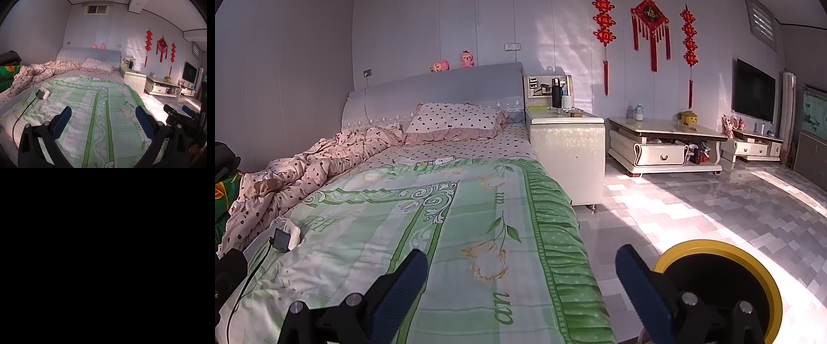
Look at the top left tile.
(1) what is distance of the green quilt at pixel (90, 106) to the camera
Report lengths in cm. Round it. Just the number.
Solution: 51
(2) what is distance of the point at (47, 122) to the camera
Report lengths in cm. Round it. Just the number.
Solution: 6
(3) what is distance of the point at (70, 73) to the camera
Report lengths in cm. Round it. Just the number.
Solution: 140
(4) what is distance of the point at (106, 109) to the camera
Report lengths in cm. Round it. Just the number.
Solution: 49
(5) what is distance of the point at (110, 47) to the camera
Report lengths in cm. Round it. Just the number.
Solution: 232
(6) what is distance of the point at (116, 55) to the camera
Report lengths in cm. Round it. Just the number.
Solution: 217
